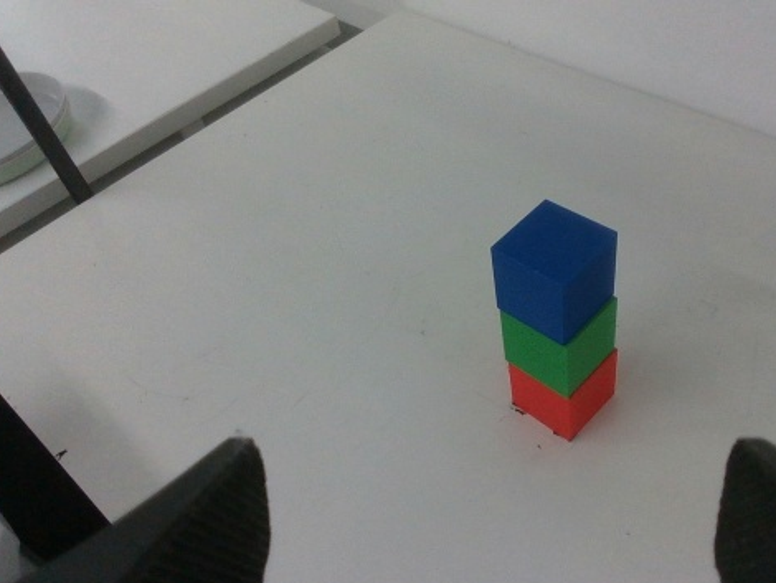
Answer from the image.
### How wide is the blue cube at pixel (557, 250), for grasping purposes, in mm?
Roughly 72mm.

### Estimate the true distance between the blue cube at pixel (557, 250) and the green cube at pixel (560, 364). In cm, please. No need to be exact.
Roughly 7cm.

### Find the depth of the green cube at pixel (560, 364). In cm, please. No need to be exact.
Roughly 43cm.

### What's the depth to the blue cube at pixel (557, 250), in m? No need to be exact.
Roughly 0.40m.

